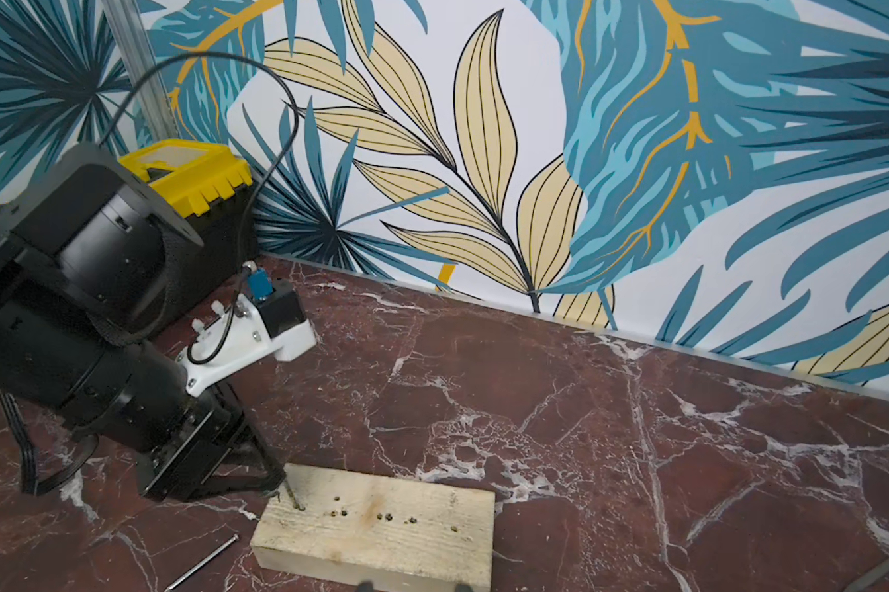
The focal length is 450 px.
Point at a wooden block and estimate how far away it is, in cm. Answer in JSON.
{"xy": [415, 559], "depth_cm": 36.1}
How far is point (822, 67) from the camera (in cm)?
41.6
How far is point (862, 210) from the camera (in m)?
0.459
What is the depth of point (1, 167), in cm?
60.3
